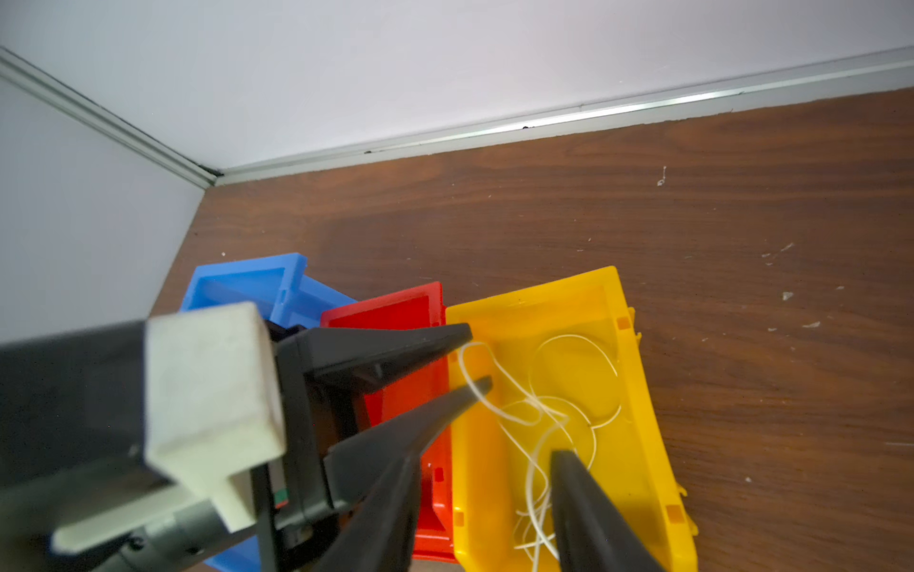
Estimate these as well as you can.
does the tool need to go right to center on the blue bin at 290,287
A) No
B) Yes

A)

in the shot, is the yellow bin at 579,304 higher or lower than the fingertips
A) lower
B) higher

B)

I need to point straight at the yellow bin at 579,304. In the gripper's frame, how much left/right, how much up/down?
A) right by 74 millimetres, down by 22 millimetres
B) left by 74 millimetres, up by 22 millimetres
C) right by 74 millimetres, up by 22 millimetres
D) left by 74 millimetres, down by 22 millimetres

A)

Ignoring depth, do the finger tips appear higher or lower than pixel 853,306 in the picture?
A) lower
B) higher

A)

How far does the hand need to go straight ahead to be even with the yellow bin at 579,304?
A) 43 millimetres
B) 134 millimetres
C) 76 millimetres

B)

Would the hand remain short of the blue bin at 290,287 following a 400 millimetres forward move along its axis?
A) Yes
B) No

B)

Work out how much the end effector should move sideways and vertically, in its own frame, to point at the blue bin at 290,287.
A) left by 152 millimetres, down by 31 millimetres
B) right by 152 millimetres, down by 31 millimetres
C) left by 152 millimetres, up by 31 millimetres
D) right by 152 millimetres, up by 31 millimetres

A)

